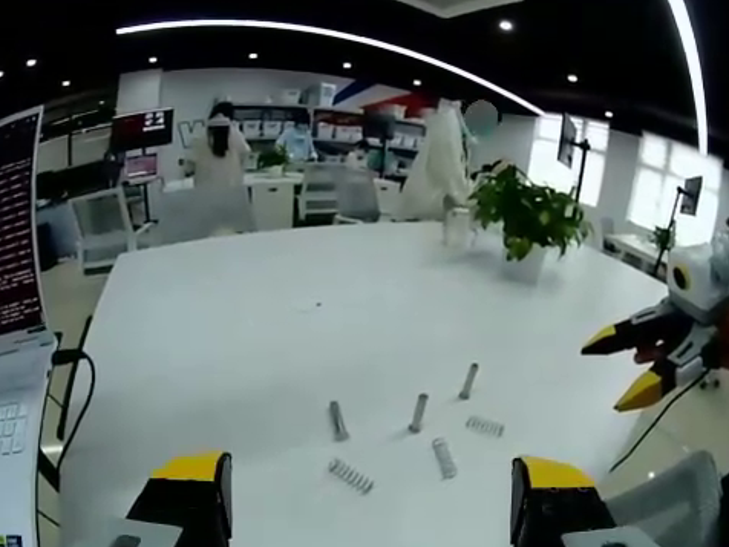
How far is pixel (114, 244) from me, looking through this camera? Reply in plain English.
Roughly 1.67 m from the viewpoint.
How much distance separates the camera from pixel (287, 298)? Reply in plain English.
Approximately 0.68 m.
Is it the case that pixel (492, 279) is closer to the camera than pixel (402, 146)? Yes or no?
yes
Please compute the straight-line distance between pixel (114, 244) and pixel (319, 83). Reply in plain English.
My estimate is 4.96 m.
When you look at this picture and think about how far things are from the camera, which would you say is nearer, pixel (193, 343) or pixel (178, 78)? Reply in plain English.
Closer: pixel (193, 343)
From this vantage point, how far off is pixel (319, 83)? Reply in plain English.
5.28 m from the camera.
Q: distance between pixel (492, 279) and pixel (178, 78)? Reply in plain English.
approx 6.02 m
